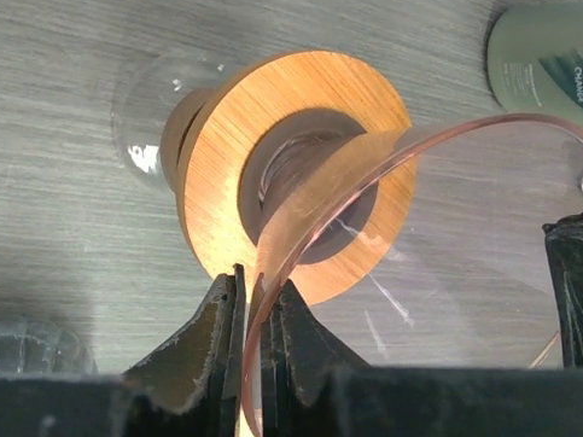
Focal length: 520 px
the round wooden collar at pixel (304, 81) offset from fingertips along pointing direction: 7cm.
